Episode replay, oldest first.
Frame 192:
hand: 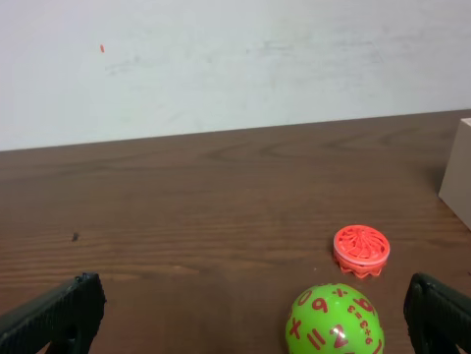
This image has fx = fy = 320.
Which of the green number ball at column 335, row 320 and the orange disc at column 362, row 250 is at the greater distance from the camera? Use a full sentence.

Measured from the camera, the farther of the green number ball at column 335, row 320 and the orange disc at column 362, row 250 is the orange disc.

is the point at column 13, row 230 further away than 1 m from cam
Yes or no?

no

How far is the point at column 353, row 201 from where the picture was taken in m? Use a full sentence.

Measured from the camera, the point at column 353, row 201 is 0.392 m away.

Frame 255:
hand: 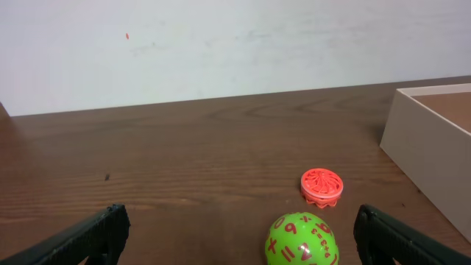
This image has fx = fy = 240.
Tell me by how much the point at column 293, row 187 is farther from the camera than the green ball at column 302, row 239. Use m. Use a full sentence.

The front-to-back separation from the green ball at column 302, row 239 back to the point at column 293, row 187 is 0.135 m.

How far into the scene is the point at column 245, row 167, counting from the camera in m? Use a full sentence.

The distance from the camera to the point at column 245, row 167 is 0.376 m.

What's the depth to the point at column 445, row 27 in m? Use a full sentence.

From the look of it, the point at column 445, row 27 is 0.542 m from the camera.

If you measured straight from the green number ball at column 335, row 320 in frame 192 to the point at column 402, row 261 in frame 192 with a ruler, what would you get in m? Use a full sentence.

The distance from the green number ball at column 335, row 320 in frame 192 to the point at column 402, row 261 in frame 192 is 0.151 m.

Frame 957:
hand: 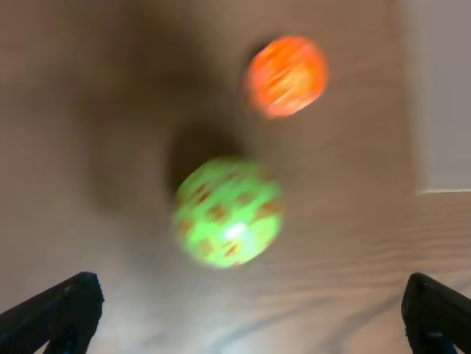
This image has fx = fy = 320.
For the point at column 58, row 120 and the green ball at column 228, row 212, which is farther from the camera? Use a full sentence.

Of the pair the point at column 58, row 120 and the green ball at column 228, row 212, the one farther out is the point at column 58, row 120.

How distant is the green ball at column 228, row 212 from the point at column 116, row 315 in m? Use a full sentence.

Measured point to point, the point at column 116, row 315 and the green ball at column 228, row 212 are 0.114 m apart.

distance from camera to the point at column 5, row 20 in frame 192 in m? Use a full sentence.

The z-distance from the camera to the point at column 5, row 20 in frame 192 is 0.505 m.

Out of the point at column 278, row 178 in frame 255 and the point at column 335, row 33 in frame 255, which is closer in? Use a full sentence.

Between the point at column 335, row 33 in frame 255 and the point at column 278, row 178 in frame 255, the nearer to the camera turns out to be the point at column 278, row 178 in frame 255.

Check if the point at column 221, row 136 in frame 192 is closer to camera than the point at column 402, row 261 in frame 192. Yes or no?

no

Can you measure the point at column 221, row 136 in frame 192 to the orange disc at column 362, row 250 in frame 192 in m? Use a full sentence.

The straight-line distance between the point at column 221, row 136 in frame 192 and the orange disc at column 362, row 250 in frame 192 is 0.364 m.

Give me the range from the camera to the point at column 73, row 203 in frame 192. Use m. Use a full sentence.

The camera is separated from the point at column 73, row 203 in frame 192 by 0.454 m.

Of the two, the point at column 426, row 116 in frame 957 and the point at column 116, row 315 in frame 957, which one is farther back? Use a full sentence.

Between the point at column 426, row 116 in frame 957 and the point at column 116, row 315 in frame 957, the one lying at greater depth is the point at column 426, row 116 in frame 957.

